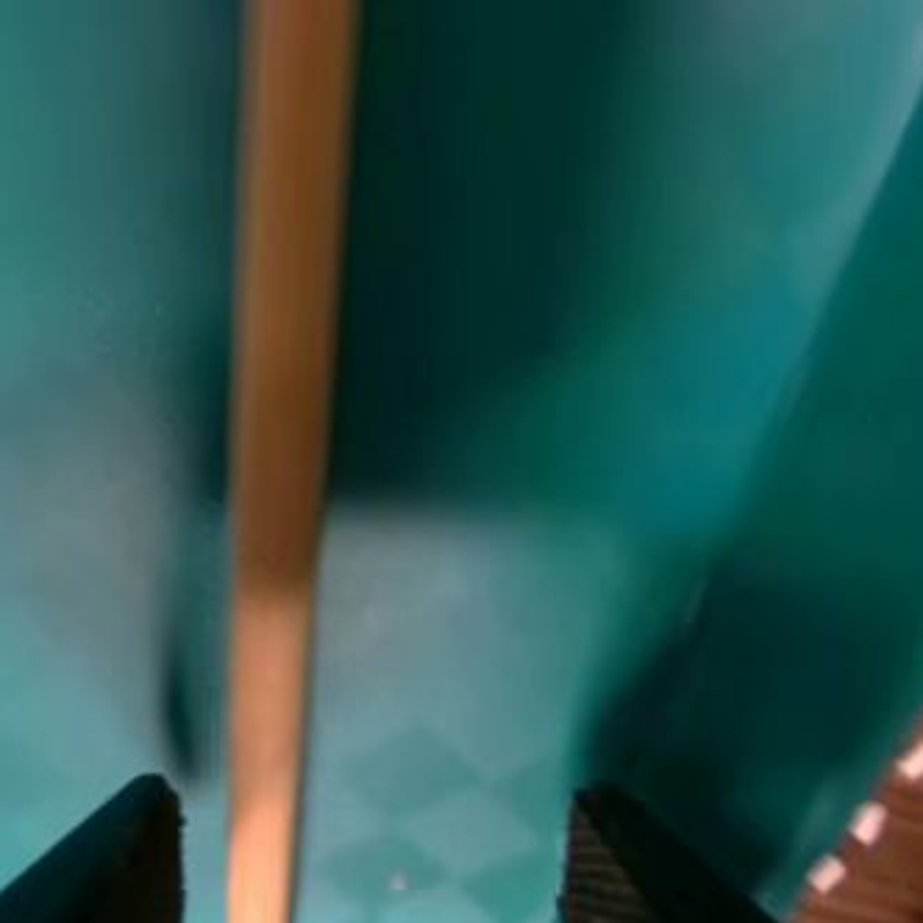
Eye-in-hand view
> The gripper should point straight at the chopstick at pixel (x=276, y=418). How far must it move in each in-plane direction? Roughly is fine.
8 mm left, 45 mm up
